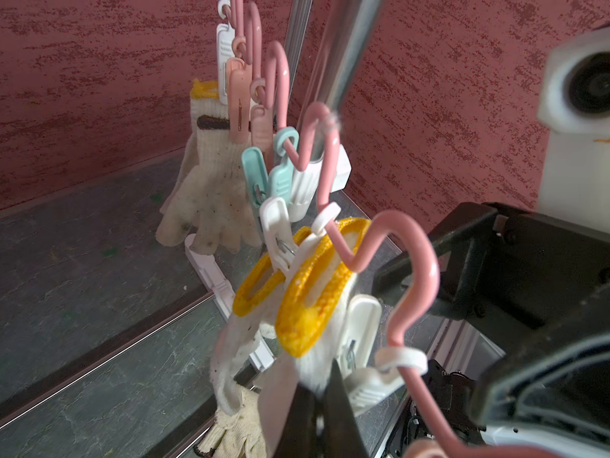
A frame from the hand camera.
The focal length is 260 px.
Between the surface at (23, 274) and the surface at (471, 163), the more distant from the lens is the surface at (471, 163).
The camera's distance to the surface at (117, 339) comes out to 43.2cm.
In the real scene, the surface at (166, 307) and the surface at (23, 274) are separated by 21.9cm, point to point.
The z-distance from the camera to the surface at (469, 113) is 48.1cm.
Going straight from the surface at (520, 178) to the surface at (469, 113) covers 15.4cm.
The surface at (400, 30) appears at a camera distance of 50.0cm.
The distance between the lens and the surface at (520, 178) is 47.0cm.
